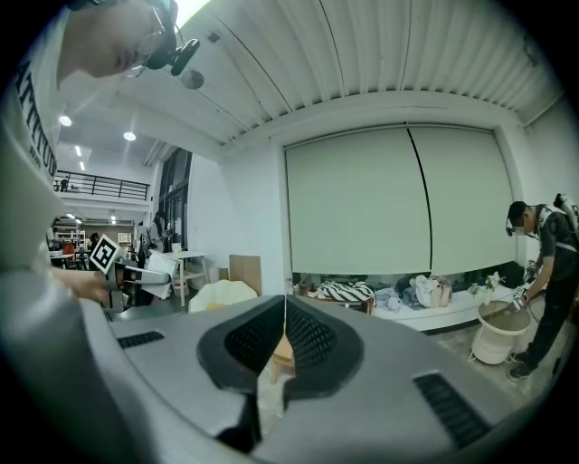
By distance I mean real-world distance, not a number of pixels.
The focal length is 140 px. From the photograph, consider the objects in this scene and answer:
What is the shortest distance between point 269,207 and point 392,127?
6.497 ft

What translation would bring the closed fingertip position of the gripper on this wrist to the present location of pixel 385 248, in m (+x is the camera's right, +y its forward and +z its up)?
(1.134, 1.262, -0.156)

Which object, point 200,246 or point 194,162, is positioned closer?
point 200,246

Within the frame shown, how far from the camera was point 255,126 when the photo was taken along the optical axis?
179.1 centimetres

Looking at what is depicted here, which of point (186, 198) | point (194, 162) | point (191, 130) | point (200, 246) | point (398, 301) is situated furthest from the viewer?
point (186, 198)

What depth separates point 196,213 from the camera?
2577mm

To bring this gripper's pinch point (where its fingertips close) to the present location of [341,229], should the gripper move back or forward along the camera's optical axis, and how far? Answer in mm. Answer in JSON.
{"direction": "forward", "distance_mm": 1484}

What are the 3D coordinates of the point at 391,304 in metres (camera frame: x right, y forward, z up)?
(1.124, 1.167, -0.808)

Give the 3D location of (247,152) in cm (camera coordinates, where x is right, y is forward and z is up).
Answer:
(-65.3, 199.5, 126.2)

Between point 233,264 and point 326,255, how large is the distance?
4.615 ft

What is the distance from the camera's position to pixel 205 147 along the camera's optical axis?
183.6 cm

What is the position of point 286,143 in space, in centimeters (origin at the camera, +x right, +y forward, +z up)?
(-2.2, 186.8, 131.7)

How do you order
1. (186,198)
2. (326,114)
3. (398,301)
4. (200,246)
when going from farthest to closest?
(186,198), (200,246), (326,114), (398,301)

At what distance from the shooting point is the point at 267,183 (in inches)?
71.56

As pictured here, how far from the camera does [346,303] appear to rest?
3.441ft

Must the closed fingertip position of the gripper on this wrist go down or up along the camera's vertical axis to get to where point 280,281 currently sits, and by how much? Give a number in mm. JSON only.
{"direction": "down", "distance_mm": 607}

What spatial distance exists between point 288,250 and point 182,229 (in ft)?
11.081

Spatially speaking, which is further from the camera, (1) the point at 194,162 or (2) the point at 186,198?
(2) the point at 186,198

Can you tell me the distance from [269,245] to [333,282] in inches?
36.19

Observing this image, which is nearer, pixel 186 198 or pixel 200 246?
pixel 200 246

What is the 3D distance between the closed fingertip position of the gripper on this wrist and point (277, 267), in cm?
168.7

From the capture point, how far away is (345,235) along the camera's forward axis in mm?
1572

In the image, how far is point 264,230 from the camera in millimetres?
1824

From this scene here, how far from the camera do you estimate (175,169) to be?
3.769m

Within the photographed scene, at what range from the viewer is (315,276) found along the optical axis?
7.458ft

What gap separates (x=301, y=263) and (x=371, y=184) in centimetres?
133.1

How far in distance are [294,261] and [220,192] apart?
174.5 cm
